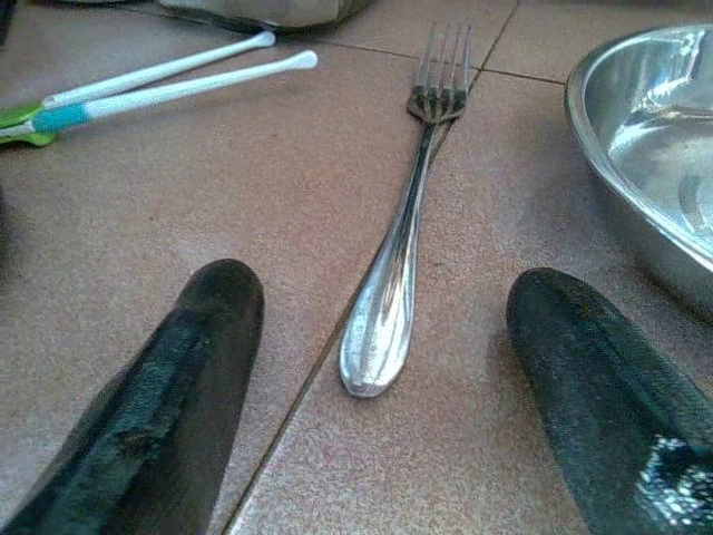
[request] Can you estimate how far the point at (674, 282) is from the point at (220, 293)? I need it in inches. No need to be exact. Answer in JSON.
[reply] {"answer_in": 4}
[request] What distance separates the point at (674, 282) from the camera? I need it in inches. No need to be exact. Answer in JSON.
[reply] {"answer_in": 4}
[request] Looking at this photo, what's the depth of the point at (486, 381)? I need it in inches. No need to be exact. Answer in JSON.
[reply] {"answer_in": 4}
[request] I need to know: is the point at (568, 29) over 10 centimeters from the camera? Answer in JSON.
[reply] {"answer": true}
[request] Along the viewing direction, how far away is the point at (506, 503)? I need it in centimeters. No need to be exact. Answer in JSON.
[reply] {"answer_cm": 9}
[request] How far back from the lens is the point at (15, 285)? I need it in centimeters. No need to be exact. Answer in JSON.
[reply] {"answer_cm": 13}
